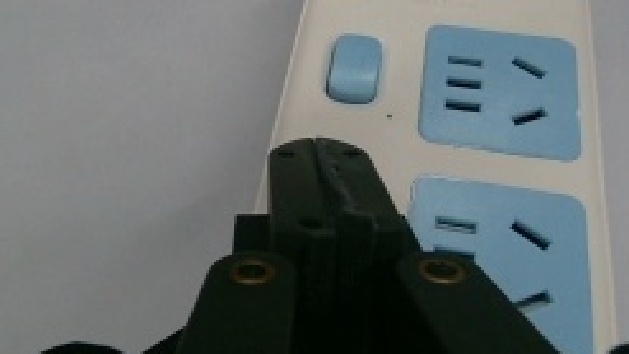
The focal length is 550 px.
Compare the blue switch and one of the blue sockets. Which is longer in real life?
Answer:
blue sockets
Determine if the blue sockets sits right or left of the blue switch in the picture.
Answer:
right
